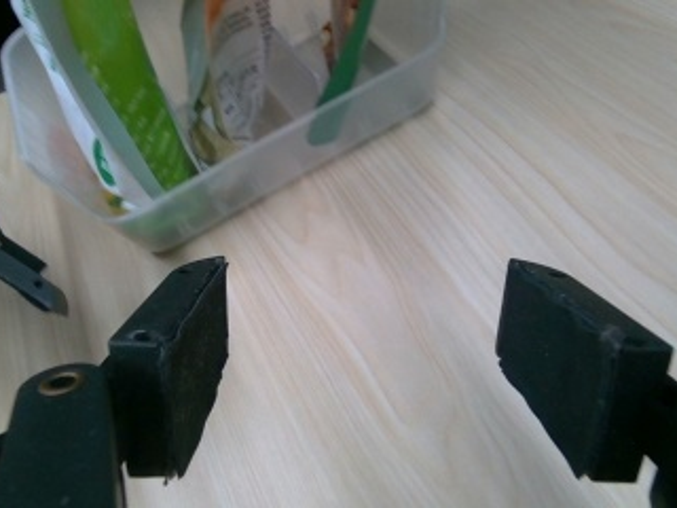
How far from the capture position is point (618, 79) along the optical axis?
28.8 centimetres

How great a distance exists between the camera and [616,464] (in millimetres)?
74

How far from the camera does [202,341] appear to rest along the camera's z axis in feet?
0.264

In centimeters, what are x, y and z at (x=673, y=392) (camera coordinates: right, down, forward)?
(4.9, 2.0, 7.0)

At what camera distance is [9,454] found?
5.1 centimetres

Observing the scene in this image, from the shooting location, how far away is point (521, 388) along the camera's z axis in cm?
9.4

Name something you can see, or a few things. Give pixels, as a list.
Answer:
- clear tub (314, 149)

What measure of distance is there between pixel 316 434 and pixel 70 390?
6.64 inches

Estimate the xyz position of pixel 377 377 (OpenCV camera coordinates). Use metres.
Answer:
(0.019, 0.060, 0.223)

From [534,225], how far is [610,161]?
0.060 m

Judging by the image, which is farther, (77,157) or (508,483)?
(77,157)

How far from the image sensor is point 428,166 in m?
0.281

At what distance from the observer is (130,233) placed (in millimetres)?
251

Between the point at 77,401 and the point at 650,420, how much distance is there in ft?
0.271

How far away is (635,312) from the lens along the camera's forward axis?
0.217 metres

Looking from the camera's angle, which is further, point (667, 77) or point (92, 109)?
point (667, 77)

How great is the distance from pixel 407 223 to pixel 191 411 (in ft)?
0.665

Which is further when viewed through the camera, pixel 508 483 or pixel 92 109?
pixel 92 109
